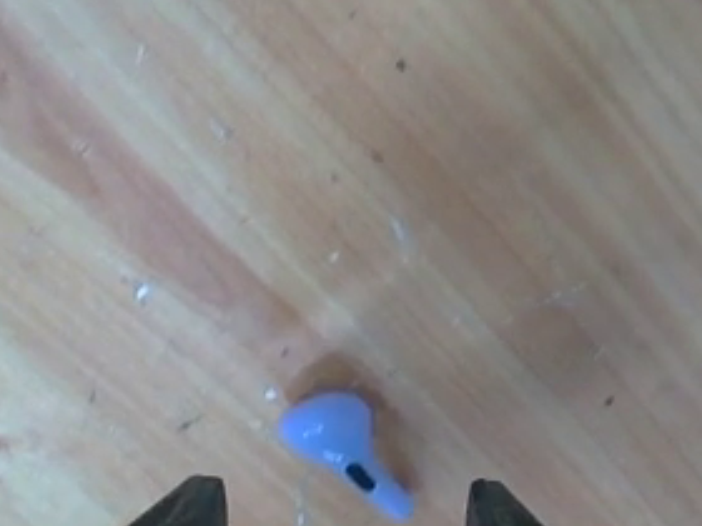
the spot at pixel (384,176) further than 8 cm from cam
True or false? True.
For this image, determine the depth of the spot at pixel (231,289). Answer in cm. 16.9
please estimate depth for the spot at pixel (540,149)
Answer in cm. 15.3
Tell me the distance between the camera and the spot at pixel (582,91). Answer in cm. 14.9
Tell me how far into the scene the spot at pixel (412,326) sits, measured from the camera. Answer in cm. 17.0
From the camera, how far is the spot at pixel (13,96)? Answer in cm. 15.7
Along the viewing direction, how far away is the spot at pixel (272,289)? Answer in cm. 16.9
